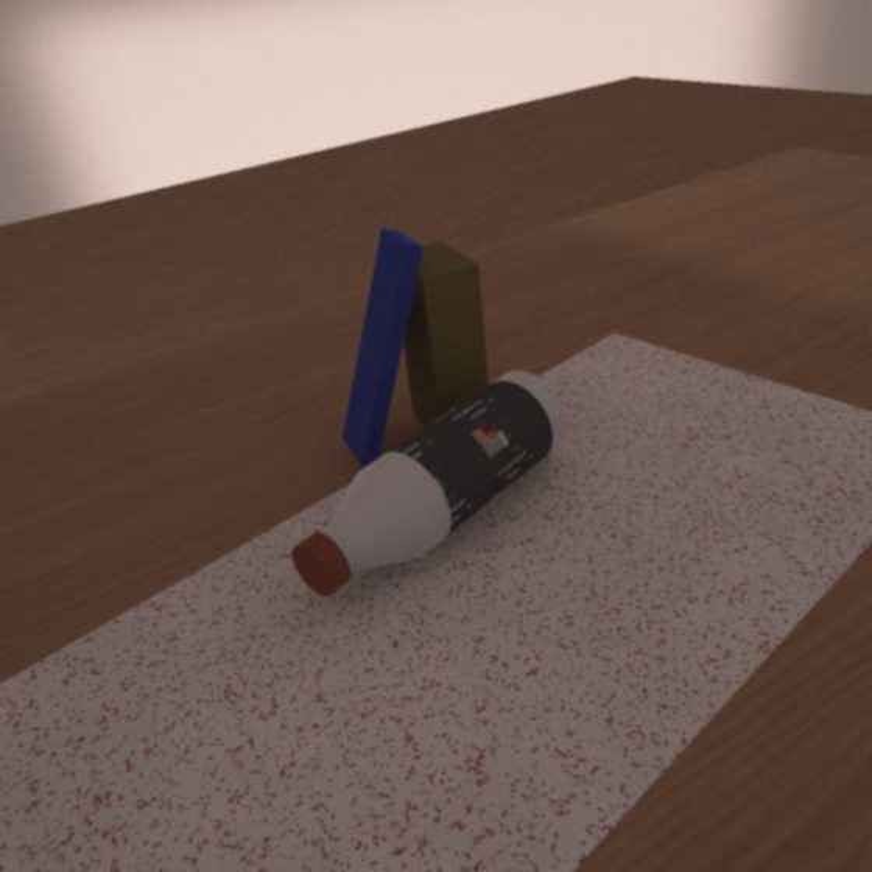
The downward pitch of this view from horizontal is 32°.
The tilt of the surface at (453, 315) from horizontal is 90°.
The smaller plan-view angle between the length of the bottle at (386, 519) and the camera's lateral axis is 48°.
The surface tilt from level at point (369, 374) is 70°.
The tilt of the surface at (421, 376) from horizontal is 90°.
